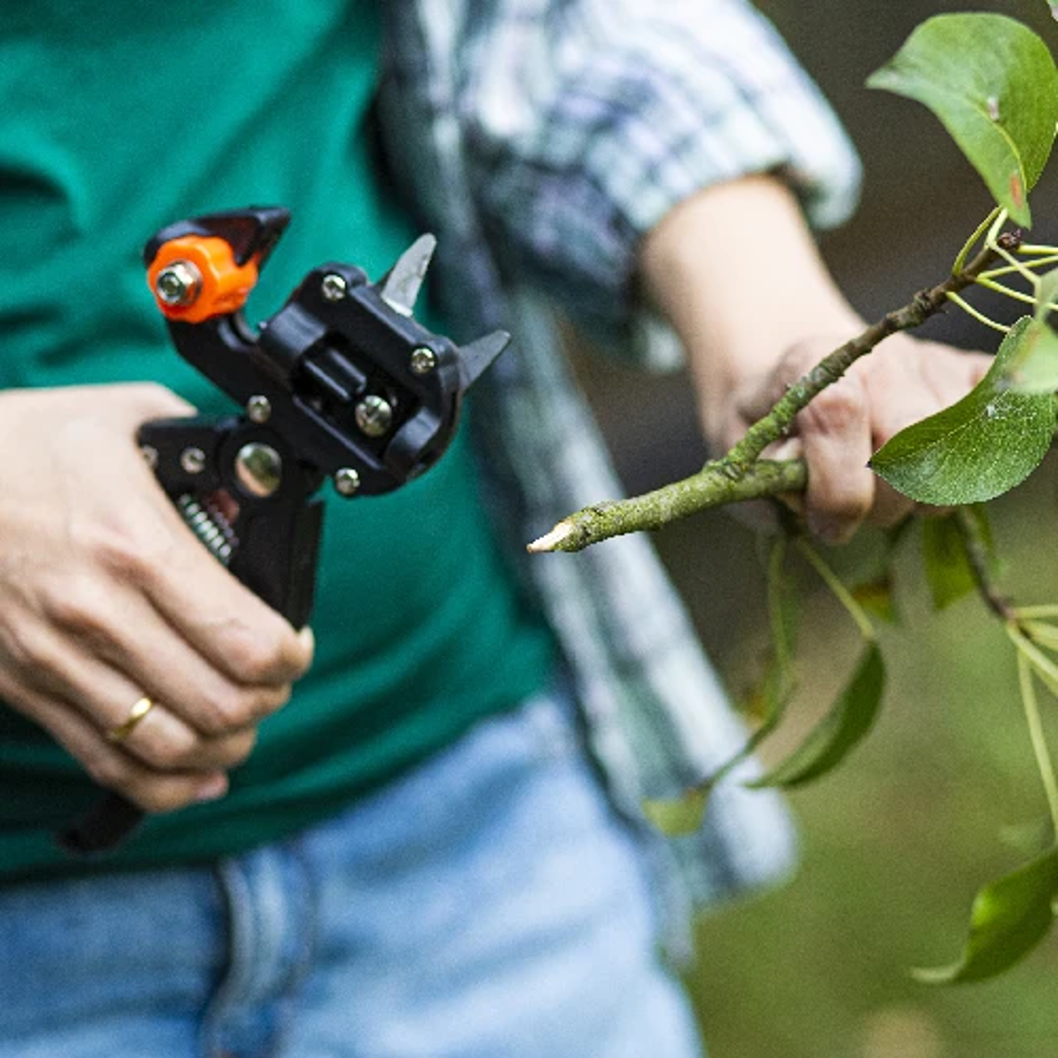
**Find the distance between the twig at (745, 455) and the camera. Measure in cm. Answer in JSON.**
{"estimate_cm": 69.1}

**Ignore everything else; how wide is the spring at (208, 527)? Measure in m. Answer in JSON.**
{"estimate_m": 0.011}

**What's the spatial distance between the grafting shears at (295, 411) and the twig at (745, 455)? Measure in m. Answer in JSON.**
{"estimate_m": 0.152}

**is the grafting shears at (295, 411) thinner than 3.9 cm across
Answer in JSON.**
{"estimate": false}

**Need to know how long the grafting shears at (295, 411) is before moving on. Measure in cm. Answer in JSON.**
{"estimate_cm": 20.1}

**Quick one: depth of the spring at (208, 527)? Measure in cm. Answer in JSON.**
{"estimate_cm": 78.1}

